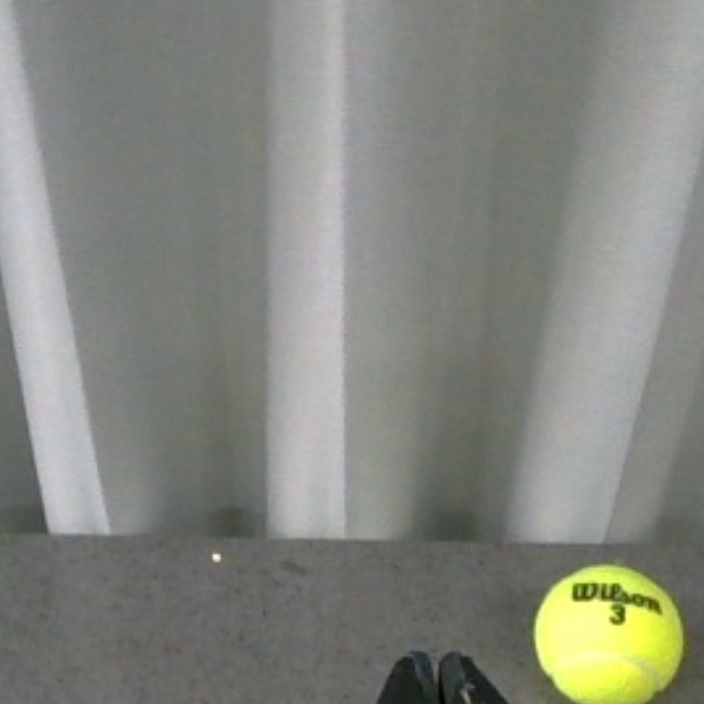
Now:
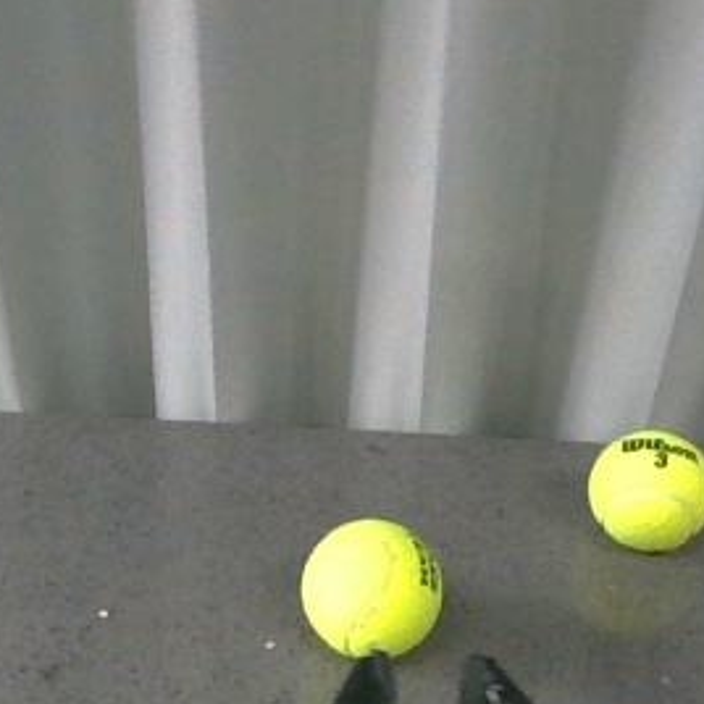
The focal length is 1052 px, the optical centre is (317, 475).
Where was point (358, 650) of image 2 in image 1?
out of view
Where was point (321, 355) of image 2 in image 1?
[231, 454]
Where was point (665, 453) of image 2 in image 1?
[623, 604]
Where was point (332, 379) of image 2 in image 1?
[244, 479]
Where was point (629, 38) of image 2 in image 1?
[575, 95]
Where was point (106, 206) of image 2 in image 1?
out of view
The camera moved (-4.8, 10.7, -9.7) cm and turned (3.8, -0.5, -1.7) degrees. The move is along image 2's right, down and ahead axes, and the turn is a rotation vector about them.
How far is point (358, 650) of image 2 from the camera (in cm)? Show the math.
Same point in image 1: out of view, so can't triangulate
Estimated depth ~ 48.5 cm
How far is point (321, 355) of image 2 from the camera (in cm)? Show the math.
Same point in image 1: (231, 454)
Lens distortion: small
With the camera's turn undone = (231, 454) rotated by (-3.8, 0.5, 1.7) degrees = (240, 521)
Parallax in y = 521 - 355 = 166 px
Pixels from centre = 521 - 475 = 46 px
Depth = (focal length * move down - pixels from centre * move ahead) / parallax = (1052 * 10.7 - 46 * (-9.7)) / 166 = (11256.4 - (-446.2)) / 166 = 11702.6 / 166 = 70.5 cm
